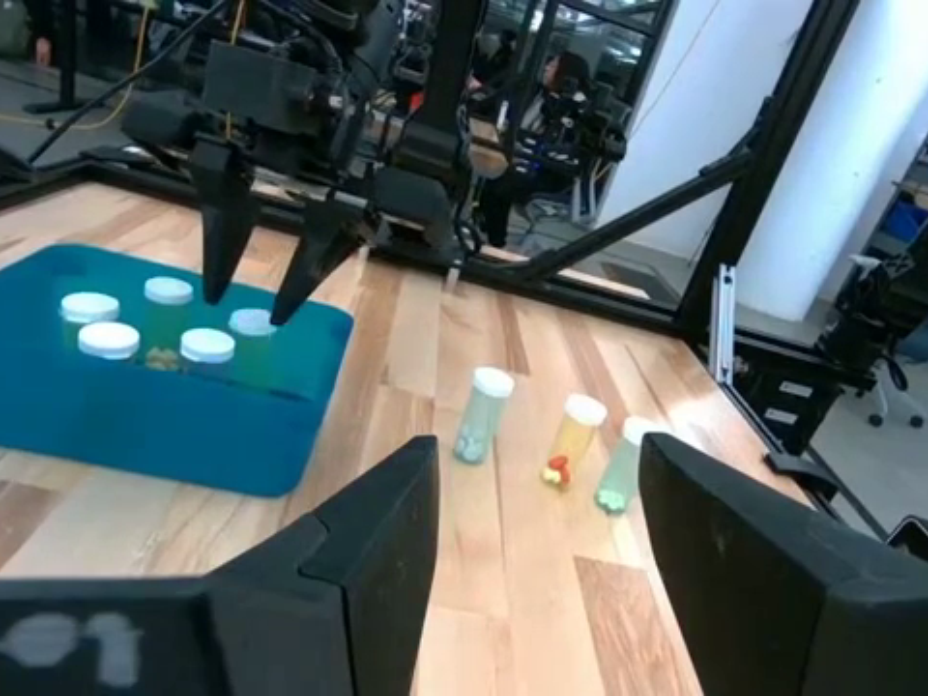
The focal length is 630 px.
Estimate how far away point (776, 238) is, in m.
4.212
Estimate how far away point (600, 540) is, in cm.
39.0
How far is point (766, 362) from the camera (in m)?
0.821
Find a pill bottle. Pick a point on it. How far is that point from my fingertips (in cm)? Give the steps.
Where the fingertips would meet: pixel (548, 463), depth ≈ 11.0 cm
Pill bottle: pixel (207, 347), depth ≈ 33.5 cm
Forward = object depth - fingertip depth = 33.5 - 11.0 = 22.5 cm
Right of the fingertips ≈ -16.2 cm
Down from the fingertips ≈ -2.3 cm
Distance = √(forward² + right² + down²) = √(22.5² + (-16.2)² + (-2.3)²) = 27.8 cm
